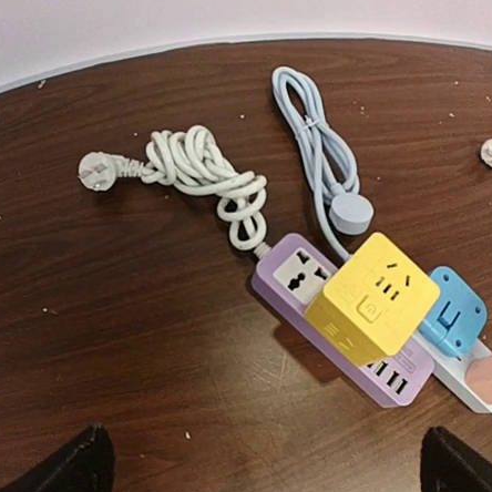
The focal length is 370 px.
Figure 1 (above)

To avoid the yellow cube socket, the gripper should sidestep left.
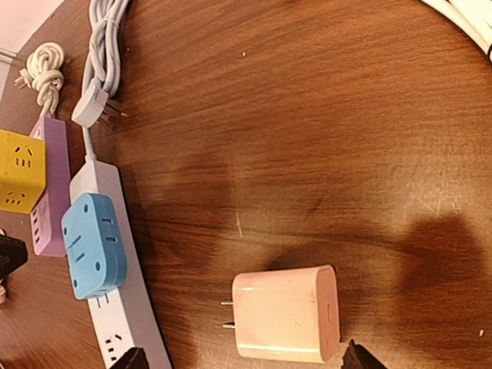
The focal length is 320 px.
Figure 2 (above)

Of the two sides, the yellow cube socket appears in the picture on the left.
